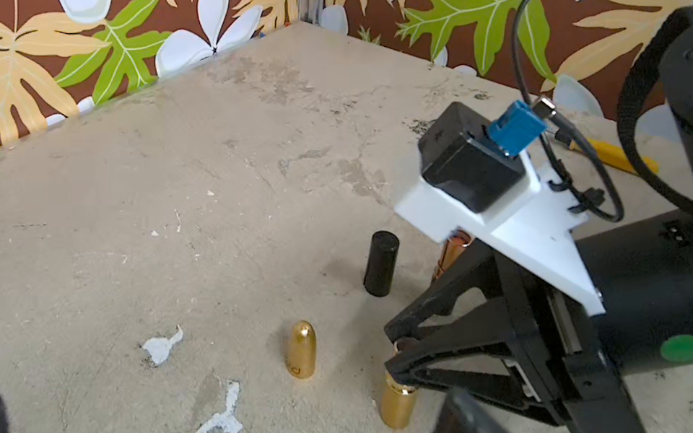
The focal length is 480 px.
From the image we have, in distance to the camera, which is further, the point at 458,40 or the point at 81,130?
the point at 458,40

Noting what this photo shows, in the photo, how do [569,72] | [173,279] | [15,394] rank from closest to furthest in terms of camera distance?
[15,394] → [173,279] → [569,72]

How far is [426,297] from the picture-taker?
0.969 ft

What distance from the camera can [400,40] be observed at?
0.84 m

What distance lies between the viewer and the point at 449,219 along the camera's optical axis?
0.23 m

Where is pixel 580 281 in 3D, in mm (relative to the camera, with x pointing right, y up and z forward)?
(92, -23, 235)

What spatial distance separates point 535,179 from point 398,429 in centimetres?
18.5

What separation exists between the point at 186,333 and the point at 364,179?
0.24m

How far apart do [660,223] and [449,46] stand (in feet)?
1.96

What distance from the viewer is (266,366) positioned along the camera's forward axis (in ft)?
1.13

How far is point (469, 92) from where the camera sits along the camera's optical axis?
673 millimetres

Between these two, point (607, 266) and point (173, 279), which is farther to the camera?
point (173, 279)

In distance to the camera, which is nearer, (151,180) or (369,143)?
(151,180)

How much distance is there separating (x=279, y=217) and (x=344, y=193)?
73 mm

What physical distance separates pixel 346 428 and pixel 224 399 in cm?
7.8

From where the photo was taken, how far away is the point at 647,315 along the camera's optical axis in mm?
239

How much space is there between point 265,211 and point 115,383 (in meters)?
0.20

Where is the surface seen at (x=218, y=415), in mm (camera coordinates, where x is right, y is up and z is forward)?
(-84, -117, 316)

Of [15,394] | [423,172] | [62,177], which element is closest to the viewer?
[423,172]

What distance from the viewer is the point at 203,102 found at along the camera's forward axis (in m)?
0.59

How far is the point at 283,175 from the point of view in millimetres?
501

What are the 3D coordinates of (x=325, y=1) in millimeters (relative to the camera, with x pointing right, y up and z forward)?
(-41, 376, 885)

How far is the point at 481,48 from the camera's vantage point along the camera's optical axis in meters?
0.76
